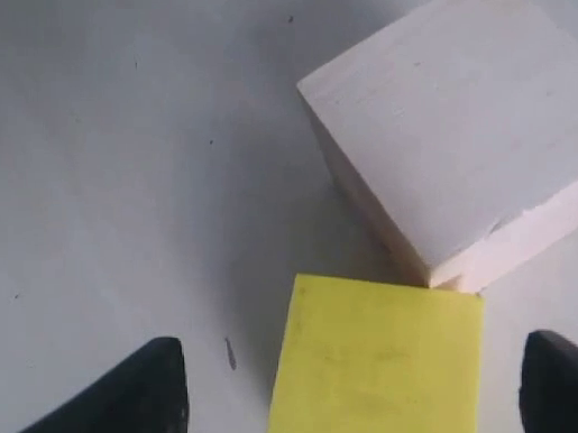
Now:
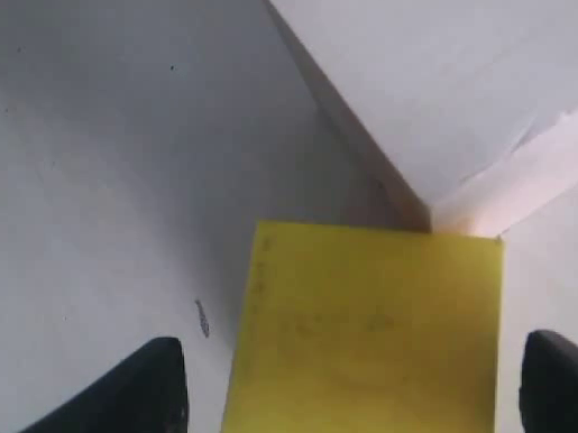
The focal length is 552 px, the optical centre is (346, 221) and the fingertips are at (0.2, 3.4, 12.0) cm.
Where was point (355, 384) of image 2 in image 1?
[370, 402]
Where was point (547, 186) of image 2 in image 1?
[515, 257]
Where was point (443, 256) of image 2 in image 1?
[439, 306]
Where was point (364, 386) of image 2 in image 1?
[378, 405]
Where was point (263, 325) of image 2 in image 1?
[301, 354]
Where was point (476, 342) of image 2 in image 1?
[463, 372]
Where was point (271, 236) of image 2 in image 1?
[306, 285]
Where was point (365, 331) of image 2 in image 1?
[379, 362]
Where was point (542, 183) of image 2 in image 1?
[512, 254]
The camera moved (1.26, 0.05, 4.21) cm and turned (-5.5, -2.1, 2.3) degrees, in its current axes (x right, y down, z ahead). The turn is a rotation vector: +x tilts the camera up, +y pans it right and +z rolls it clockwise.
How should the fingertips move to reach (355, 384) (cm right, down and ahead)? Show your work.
Match in image 1: (370, 402)
Lens distortion: small
With the camera's turn undone = (370, 402) rotated by (5.5, 2.1, -2.3) degrees = (395, 344)
Shift in x = 395 − 355 = 40 px
Pixels from centre = 395 − 346 = 49 px
Depth = (focal length × move right − pixels from centre × move ahead) ÷ shift = (552 × 1.26 − 49 × 4.21) ÷ 40 = (695.52 − 206.29) ÷ 40 = 489.23 ÷ 40 = 12.2 cm
Right of the camera = (x − centre x) × depth ÷ focal length = (355 − 346) × 12.2 ÷ 552 = 0.2 cm
Down from the camera = (y − centre y) × depth ÷ focal length = (384 − 221) × 12.2 ÷ 552 = 3.6 cm
Offset = (right, down, depth) − fingertips = (0.2, 3.6, 12.2) − (0.2, 3.4, 12.0) = (0.0, 0.2, 0.2) cm
Between the fingers? yes
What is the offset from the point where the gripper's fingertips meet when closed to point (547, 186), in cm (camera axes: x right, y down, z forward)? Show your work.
Match in image 1: (515, 257)
Lens distortion: small, but there's too little parallax to triangulate reliably
Estimated depth ≈ 15.9 cm
Right of the camera = (x − centre x) × depth ÷ focal length = (547 − 346) × 15.9 ÷ 552 = 5.8 cm
Down from the camera = (y − centre y) × depth ÷ focal length = (186 − 221) × 15.9 ÷ 552 = -1.0 cm
Offset = (right, down, depth) − fingertips = (5.8, -1.0, 15.9) − (0.2, 3.4, 12.0) = (5.6, -4.4, 3.9) cm
Between the fingers? no
